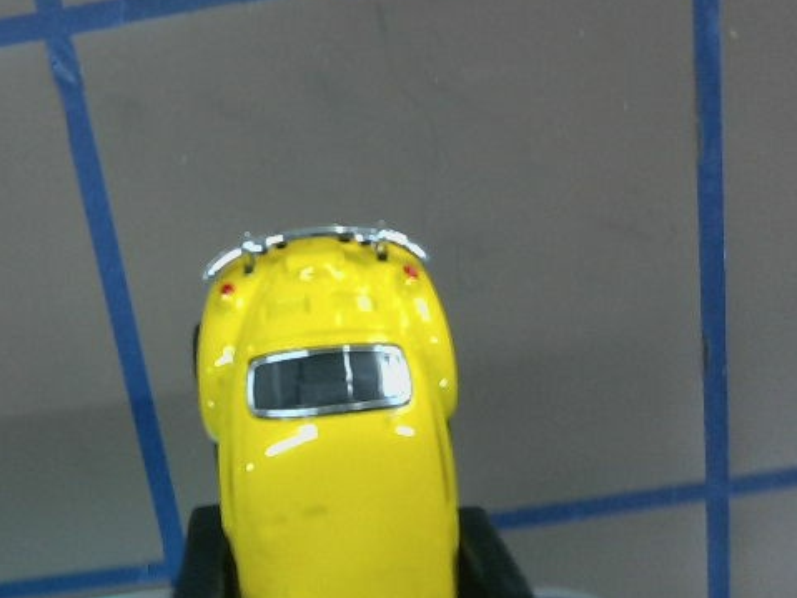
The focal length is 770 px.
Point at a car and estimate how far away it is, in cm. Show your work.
Pixel: (328, 380)
Edges: (216, 449), (449, 446)
Apparent span = sqrt((449 - 216)^2 + (449 - 446)^2) = 233 px
Real span: about 4.0 cm
Distance = focal length * real span / apparent span = 770 * 4.0 / 233 = 13.2 cm
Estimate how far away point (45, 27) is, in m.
0.286
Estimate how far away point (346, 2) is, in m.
0.283
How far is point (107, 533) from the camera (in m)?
0.339
